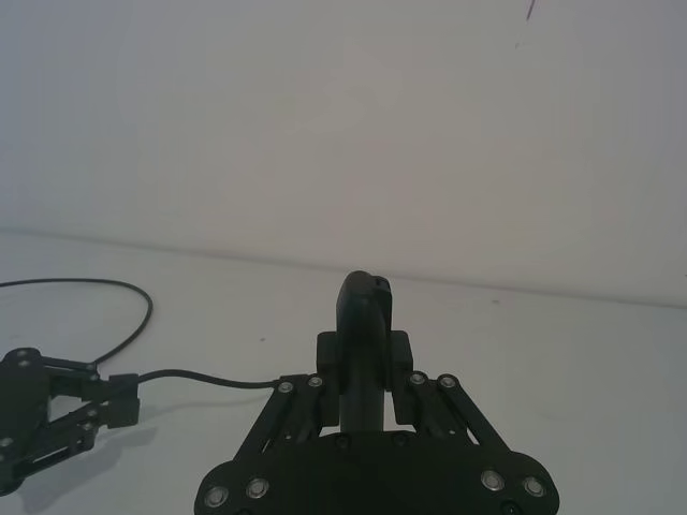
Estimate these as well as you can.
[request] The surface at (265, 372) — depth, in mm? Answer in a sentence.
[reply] The camera sees the surface at (265, 372) at a depth of 391 mm.
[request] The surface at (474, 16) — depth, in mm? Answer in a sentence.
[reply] The camera sees the surface at (474, 16) at a depth of 428 mm.
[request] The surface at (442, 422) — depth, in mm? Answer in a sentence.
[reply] The camera sees the surface at (442, 422) at a depth of 124 mm.
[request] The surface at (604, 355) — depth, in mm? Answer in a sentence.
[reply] The camera sees the surface at (604, 355) at a depth of 443 mm.
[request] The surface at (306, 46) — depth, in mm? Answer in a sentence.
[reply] The camera sees the surface at (306, 46) at a depth of 465 mm.
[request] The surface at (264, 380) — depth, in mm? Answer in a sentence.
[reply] The camera sees the surface at (264, 380) at a depth of 383 mm.
